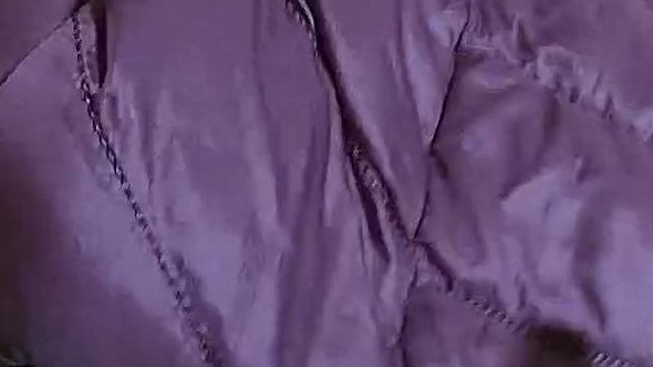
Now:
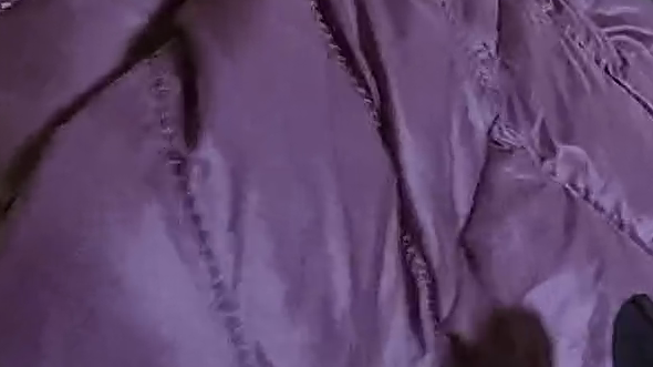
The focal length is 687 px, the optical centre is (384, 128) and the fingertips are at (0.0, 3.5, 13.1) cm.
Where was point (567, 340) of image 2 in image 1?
[555, 242]
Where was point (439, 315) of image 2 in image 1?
[405, 225]
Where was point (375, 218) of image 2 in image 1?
[309, 130]
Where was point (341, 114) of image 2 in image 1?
[268, 37]
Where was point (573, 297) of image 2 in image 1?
[559, 197]
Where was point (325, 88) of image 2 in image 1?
[250, 16]
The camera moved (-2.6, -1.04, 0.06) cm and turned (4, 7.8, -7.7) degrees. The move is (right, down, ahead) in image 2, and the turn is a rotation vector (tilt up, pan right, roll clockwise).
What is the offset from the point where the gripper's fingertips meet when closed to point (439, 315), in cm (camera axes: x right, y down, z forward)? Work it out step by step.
In image 1: (405, 225)
Lens distortion: small
With the camera's turn undone = (405, 225) rotated by (-4, -7.8, 7.7) degrees = (294, 271)
Disparity in x = 294 - 439 = -145 px
Pixels from centre = 294 - 384 = -90 px
Depth = (focal length * move right - pixels from centre * move ahead) / disparity = (687 * (-2.6) - (-90) * 0.06) / (-145) = (-1786.2 - (-5.4)) / (-145) = -1780.8 / (-145) = 12.3 cm
Right of the camera = (x - centre x) * depth / focal length = (439 - 384) * 12.3 / 687 = 1.0 cm
Down from the camera = (y - centre y) * depth / focal length = (315 - 128) * 12.3 / 687 = 3.3 cm
Offset = (right, down, depth) - fingertips = (1.0, 3.3, 12.3) - (0.0, 3.5, 13.1) = (1.0, -0.2, -0.8) cm
Between the fingers? yes
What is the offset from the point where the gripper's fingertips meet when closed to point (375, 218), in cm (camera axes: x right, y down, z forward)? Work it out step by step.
In image 1: (309, 130)
Lens distortion: small
With the camera's turn undone = (309, 130) rotated by (-4, -7.8, 7.7) degrees = (209, 162)
Disparity in x = 209 - 375 = -166 px
Pixels from centre = 209 - 384 = -175 px
Depth = (focal length * move right - pixels from centre * move ahead) / disparity = (687 * (-2.6) - (-175) * 0.06) / (-166) = (-1786.2 - (-10.5)) / (-166) = -1775.7 / (-166) = 10.7 cm
Right of the camera = (x - centre x) * depth / focal length = (375 - 384) * 10.7 / 687 = -0.1 cm
Down from the camera = (y - centre y) * depth / focal length = (218 - 128) * 10.7 / 687 = 1.4 cm
Offset = (right, down, depth) - fingertips = (-0.1, 1.4, 10.7) - (0.0, 3.5, 13.1) = (-0.1, -2.1, -2.4) cm
Between the fingers? no
